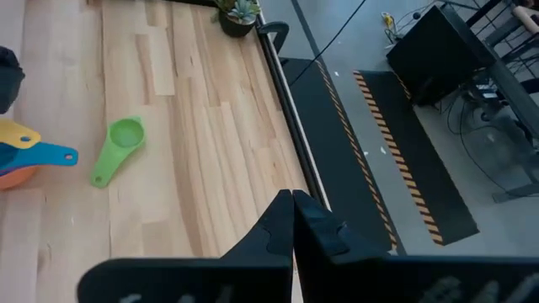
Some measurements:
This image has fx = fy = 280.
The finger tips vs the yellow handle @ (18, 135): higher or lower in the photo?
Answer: lower
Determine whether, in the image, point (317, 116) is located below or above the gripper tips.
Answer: above
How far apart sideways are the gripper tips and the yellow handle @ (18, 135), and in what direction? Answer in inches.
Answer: left: 13.1 inches
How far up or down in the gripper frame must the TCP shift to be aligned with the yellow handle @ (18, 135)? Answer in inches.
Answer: down: 1.9 inches
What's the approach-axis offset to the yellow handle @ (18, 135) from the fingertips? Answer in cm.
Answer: 24.0 centimeters
